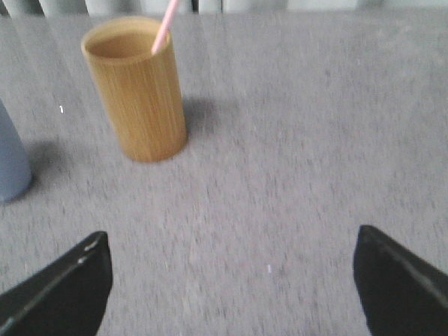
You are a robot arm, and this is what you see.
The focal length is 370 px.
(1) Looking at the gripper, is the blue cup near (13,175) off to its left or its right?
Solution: left
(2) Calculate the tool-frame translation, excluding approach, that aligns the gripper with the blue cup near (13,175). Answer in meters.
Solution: left: 0.219 m, then down: 0.076 m
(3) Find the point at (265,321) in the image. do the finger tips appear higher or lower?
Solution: higher
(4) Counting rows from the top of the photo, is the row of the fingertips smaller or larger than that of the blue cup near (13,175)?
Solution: larger
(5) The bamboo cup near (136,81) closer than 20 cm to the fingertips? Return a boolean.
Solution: false
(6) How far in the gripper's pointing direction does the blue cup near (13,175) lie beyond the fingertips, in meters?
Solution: 0.236 m
